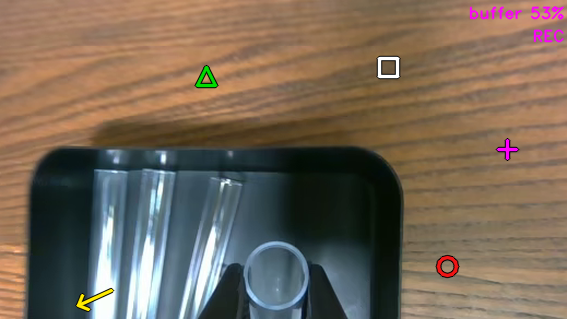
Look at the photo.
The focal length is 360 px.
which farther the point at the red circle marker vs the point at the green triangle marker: The point at the green triangle marker.
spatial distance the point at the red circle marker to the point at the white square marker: 10.7 centimeters.
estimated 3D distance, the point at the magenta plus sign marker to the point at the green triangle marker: 16.7 centimeters.
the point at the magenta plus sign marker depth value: 17.9 centimeters.
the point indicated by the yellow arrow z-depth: 20.6 centimeters.
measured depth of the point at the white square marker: 19.5 centimeters.
